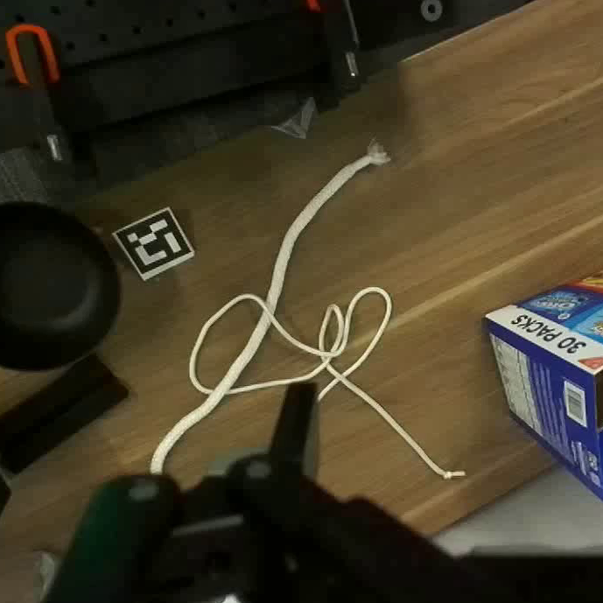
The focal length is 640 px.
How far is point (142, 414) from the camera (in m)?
0.78
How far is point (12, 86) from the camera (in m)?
0.50
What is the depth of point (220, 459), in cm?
82.1
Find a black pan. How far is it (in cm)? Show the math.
Location: (24, 271)
Edge pixels: (26, 203), (26, 369)
Apparent size = 369 - 203 = 166 px
True size ≈ 17.6 cm
Distance = focal length × true size / apparent size = 640 × 17.6 / 166 = 67.9 cm
